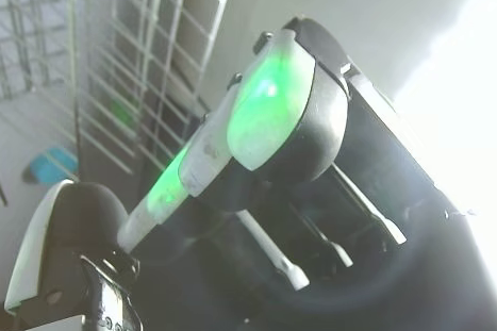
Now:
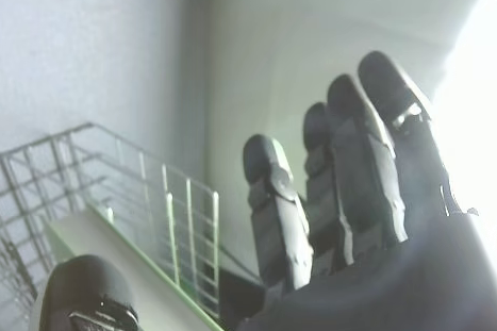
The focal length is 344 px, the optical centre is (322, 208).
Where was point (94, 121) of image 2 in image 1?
out of view
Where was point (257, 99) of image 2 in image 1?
out of view
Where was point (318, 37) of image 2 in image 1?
out of view
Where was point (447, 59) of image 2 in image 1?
out of view
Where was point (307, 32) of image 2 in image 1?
out of view
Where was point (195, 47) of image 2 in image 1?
out of view
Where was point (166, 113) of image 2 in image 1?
out of view
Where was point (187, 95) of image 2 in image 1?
out of view
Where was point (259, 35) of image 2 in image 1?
out of view
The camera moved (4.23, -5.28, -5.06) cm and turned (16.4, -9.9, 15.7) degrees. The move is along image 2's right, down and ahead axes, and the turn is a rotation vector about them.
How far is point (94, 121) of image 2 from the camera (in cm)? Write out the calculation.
In image 1: out of view, so can't triangulate
Depth by eye ≈ 29.5 cm
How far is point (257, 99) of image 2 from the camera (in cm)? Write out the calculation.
In image 1: out of view, so can't triangulate
Depth by eye ≈ 40.4 cm
